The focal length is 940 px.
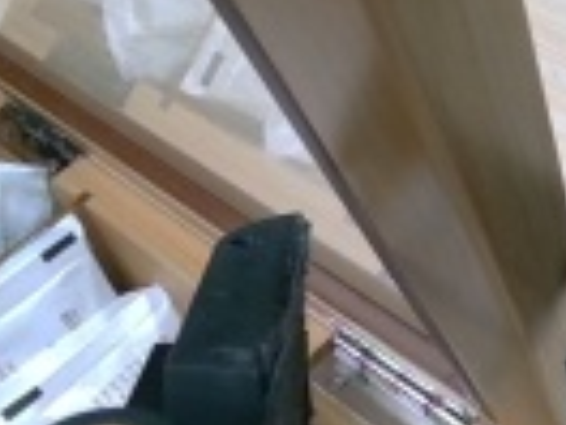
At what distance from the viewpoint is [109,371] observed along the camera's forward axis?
232mm

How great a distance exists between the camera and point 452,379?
0.635 feet

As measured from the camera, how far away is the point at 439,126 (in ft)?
0.23

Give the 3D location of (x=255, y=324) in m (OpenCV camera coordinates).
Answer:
(-0.002, 0.009, 0.077)

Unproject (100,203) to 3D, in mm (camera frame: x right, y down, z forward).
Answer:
(-47, -2, 251)

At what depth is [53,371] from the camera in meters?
0.23

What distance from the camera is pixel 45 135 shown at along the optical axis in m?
0.28

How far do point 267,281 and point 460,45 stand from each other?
0.03 metres

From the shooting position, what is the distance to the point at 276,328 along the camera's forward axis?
0.255 ft

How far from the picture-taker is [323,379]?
206 mm

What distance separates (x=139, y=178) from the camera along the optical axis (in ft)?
0.82

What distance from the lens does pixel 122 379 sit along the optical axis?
23.2 centimetres

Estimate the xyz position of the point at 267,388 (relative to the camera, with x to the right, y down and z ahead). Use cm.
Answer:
(-0.1, 1.4, 7.3)
